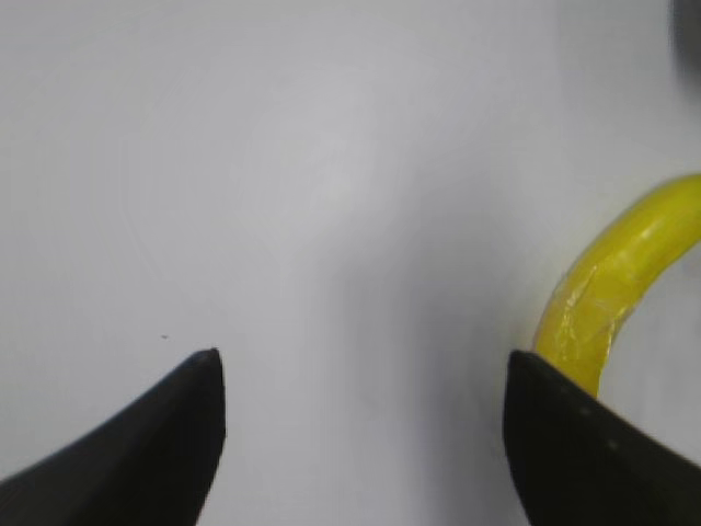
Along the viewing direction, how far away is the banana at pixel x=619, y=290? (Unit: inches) About 11 inches.
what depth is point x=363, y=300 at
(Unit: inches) About 13 inches.
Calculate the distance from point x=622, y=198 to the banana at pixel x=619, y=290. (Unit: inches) About 2 inches.
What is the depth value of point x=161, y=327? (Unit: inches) About 14 inches.
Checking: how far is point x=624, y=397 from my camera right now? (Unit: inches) About 12 inches.
